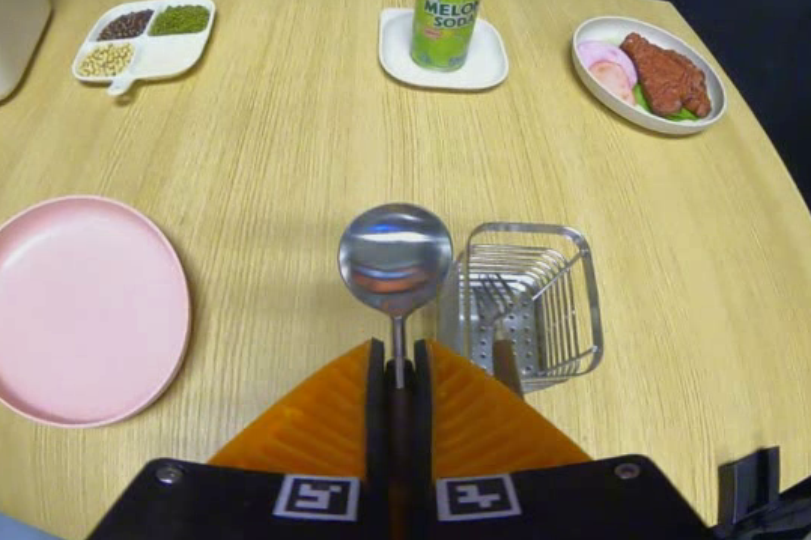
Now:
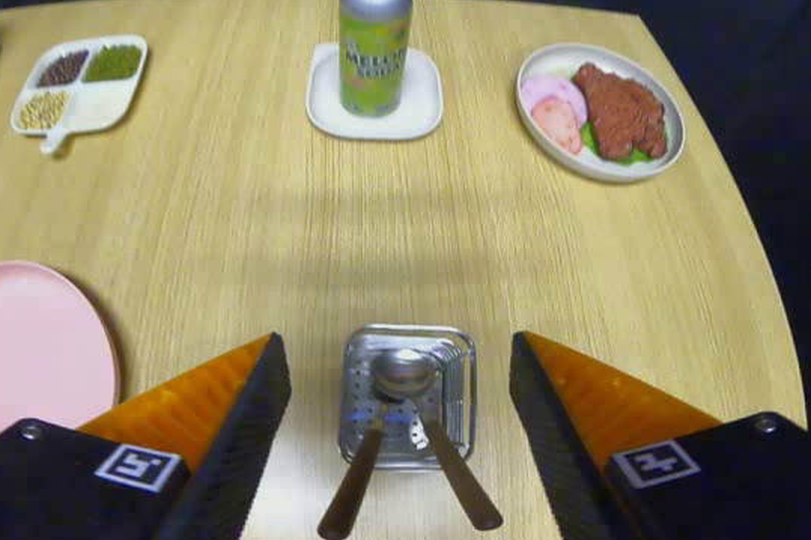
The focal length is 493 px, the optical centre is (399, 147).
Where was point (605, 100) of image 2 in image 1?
[652, 63]
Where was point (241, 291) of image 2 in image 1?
[323, 225]
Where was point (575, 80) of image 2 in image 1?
[623, 47]
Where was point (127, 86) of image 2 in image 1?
[196, 39]
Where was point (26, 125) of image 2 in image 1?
[88, 73]
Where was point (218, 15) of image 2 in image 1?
out of view
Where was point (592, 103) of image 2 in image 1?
[640, 66]
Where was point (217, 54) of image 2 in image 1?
[284, 16]
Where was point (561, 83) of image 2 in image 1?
[611, 49]
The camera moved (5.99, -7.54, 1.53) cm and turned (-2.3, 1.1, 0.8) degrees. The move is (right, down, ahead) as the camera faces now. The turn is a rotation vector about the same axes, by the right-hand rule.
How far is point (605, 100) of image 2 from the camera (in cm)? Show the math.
Same point in image 1: (652, 63)
Lens distortion: too large to triangulate
Depth ≈ 48.3 cm
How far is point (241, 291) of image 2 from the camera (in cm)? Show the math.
Same point in image 1: (323, 225)
Lens distortion: too large to triangulate
Depth ≈ 35.6 cm
